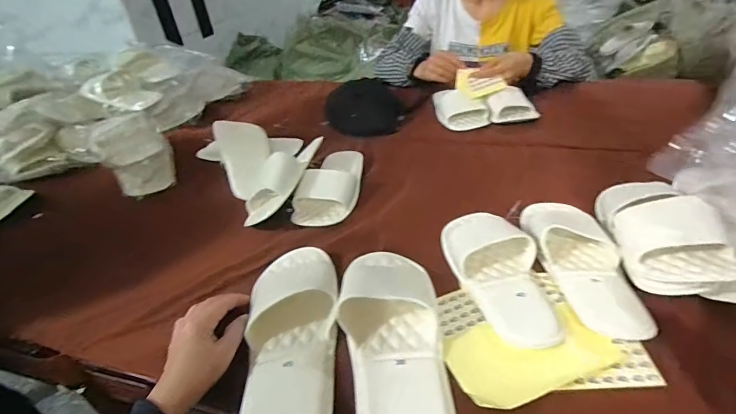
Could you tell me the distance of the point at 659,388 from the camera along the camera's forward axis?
385mm

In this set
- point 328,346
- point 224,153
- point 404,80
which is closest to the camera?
point 328,346

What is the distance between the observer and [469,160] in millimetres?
812

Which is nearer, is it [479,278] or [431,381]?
[431,381]

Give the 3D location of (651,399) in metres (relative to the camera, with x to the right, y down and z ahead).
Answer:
(0.270, 0.184, 0.383)

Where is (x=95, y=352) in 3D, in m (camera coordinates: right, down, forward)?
(-0.386, 0.206, 0.567)

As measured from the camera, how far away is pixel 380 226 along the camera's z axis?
65.0 cm

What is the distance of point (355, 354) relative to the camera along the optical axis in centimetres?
43.4

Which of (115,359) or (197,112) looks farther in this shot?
(197,112)

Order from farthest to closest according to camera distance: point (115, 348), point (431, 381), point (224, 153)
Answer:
1. point (224, 153)
2. point (115, 348)
3. point (431, 381)

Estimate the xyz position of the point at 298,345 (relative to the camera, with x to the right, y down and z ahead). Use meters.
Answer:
(-0.079, 0.157, 0.456)

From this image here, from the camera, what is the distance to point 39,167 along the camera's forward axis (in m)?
0.93

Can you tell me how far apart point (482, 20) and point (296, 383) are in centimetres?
110.2

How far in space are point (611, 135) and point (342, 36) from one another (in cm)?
172.9

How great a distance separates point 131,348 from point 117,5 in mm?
1523

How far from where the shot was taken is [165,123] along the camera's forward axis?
38.72 inches

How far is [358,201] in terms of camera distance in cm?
69.2

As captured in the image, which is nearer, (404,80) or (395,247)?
(395,247)

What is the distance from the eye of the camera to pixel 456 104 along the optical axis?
901 millimetres

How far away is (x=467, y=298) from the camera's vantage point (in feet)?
1.63

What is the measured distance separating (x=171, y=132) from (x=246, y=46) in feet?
3.79

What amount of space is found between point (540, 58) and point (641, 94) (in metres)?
0.24

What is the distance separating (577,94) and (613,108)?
0.10 metres
